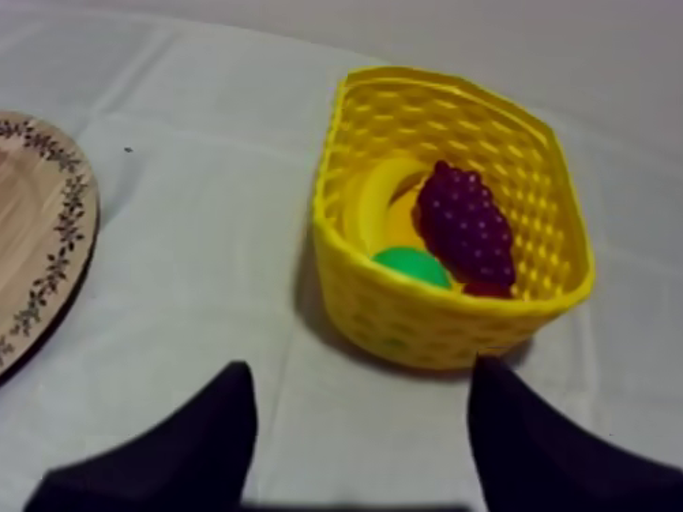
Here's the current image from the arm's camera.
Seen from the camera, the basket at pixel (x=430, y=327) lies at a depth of 29.1cm.
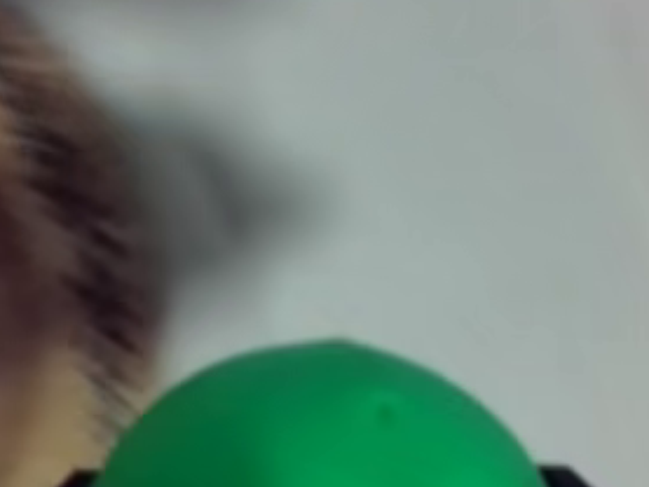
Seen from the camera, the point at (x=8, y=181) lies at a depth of 31.4cm.
